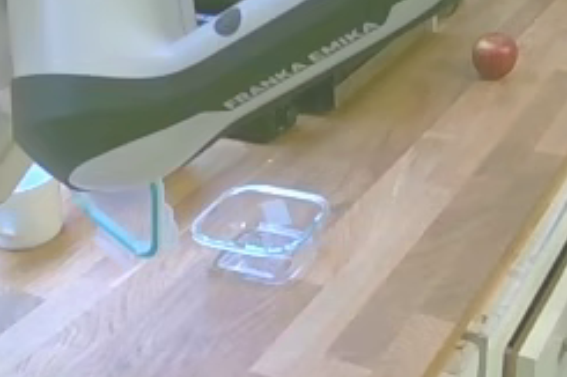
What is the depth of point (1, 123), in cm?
59.4
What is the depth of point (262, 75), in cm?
40.8
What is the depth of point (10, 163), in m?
0.632
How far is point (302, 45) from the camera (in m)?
0.396
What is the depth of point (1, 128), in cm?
59.6
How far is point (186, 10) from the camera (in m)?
0.464
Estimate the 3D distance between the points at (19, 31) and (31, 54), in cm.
1.9
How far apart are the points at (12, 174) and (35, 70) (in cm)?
22.3
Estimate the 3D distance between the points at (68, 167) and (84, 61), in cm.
5.3
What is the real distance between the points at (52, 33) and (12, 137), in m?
0.204
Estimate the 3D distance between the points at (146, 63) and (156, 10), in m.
0.036
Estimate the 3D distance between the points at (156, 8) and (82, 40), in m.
0.040
